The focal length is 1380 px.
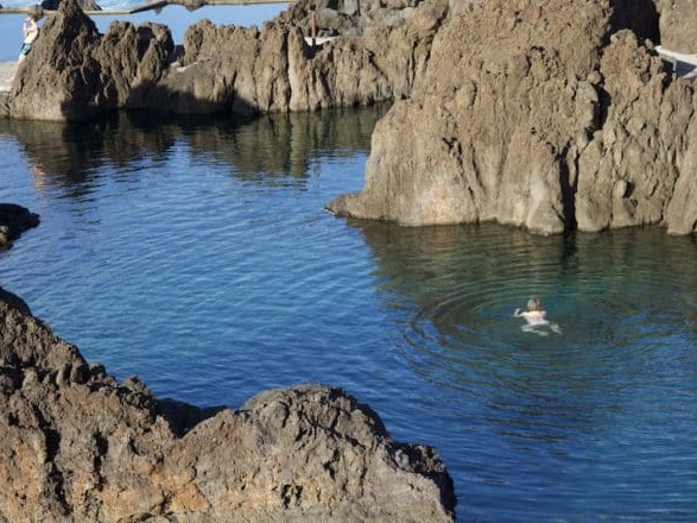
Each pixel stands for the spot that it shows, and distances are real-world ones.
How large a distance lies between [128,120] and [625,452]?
4836 centimetres

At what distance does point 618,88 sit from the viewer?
47991mm

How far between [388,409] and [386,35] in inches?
1751

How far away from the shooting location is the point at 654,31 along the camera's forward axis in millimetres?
65145

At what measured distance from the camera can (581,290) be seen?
41008mm

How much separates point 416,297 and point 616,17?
23.5m

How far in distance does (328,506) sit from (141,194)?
37831 mm

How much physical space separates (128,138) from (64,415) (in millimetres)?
48647

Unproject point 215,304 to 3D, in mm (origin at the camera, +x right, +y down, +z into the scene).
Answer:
(-4001, 1304, 41416)

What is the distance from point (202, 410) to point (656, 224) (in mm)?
27214

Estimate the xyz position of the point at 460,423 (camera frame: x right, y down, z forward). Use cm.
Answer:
(255, 371, 3153)

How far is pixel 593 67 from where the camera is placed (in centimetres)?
4896

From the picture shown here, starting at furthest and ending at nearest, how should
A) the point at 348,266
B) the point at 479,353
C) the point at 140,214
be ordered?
the point at 140,214 → the point at 348,266 → the point at 479,353

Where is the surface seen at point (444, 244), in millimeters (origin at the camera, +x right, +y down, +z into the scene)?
(3236, -579, 46363)

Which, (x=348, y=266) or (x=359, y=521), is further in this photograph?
(x=348, y=266)

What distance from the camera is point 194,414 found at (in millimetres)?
22861

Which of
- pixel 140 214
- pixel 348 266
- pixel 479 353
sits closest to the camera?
pixel 479 353

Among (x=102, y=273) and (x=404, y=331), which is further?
(x=102, y=273)

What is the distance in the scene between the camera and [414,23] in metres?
73.5

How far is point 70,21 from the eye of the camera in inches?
2932

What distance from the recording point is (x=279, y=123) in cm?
7011

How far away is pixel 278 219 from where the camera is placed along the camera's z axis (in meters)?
51.6

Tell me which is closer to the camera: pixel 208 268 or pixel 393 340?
pixel 393 340
